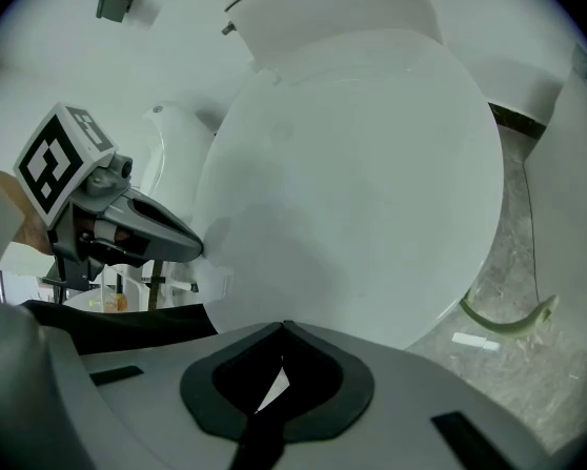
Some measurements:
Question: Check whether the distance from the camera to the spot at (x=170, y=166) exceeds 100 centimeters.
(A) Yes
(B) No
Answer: (B)

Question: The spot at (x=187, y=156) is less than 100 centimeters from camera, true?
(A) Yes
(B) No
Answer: (A)

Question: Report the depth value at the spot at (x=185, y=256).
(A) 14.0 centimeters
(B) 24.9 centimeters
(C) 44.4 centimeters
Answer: (A)

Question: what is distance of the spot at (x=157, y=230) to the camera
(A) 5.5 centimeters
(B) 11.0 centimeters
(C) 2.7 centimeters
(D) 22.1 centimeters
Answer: (B)

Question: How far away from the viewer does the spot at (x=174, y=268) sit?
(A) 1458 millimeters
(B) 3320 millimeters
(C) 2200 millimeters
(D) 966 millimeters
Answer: (D)

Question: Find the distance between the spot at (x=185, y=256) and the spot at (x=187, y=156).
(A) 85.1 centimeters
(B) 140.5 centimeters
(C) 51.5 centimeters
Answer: (A)

